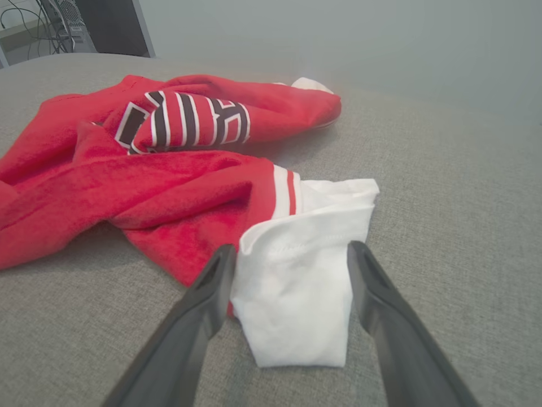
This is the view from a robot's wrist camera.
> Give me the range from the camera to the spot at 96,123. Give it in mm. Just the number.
213
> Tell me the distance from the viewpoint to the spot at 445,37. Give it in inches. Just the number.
19.6
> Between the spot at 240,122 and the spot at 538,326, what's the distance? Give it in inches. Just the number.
7.4
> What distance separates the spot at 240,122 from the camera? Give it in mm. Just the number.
172
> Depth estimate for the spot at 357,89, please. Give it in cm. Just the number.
32.8
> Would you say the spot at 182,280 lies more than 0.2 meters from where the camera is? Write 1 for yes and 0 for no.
0
